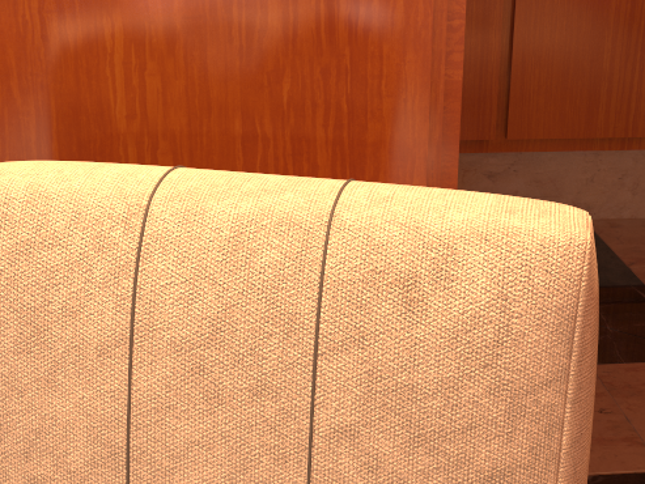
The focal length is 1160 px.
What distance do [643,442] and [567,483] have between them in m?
1.67

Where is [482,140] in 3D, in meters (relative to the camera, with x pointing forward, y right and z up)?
(3.73, 0.51, 0.33)

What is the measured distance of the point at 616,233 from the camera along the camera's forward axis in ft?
12.3

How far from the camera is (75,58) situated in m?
1.33

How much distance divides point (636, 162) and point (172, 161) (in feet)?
8.99

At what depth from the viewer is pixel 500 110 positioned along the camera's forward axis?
12.1 ft

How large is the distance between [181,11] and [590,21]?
2.52m

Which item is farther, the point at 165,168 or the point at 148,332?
the point at 165,168

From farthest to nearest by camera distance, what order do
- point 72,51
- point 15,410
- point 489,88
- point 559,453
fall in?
1. point 489,88
2. point 72,51
3. point 15,410
4. point 559,453

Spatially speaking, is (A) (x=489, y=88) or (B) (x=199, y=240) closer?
(B) (x=199, y=240)

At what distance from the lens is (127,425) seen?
90 centimetres

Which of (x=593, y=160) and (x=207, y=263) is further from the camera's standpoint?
(x=593, y=160)

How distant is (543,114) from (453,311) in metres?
2.95

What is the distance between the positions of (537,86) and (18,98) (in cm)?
255

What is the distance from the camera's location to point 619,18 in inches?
142

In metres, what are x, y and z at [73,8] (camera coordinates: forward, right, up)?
(1.31, -0.28, 0.26)

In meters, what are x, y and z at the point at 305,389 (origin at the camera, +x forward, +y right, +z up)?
(0.87, -0.01, -0.11)

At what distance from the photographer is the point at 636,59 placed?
12.0ft

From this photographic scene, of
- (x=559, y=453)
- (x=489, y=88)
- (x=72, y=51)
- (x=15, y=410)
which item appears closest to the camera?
(x=559, y=453)

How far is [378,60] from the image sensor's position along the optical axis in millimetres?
1361

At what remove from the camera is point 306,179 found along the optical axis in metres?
0.93

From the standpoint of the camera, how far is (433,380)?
848mm

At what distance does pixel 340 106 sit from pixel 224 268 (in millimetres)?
535
